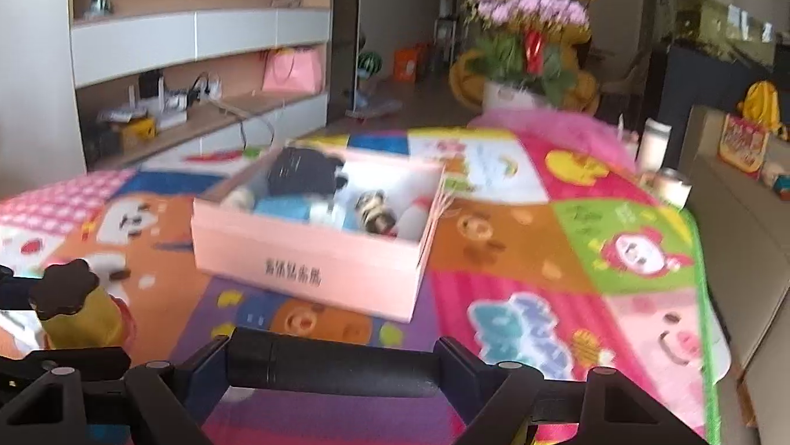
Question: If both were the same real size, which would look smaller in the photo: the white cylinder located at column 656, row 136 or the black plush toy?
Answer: the white cylinder

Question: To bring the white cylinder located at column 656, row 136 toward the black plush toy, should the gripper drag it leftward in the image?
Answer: yes

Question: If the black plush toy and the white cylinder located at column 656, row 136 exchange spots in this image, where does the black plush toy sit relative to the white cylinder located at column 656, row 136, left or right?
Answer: right

